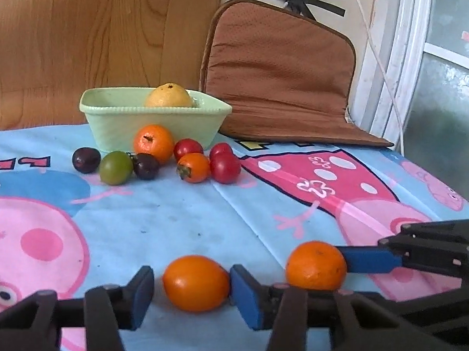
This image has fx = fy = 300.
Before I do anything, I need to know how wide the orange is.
0.034 m
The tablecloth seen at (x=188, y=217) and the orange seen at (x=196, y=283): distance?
0.087 m
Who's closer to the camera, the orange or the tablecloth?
the orange
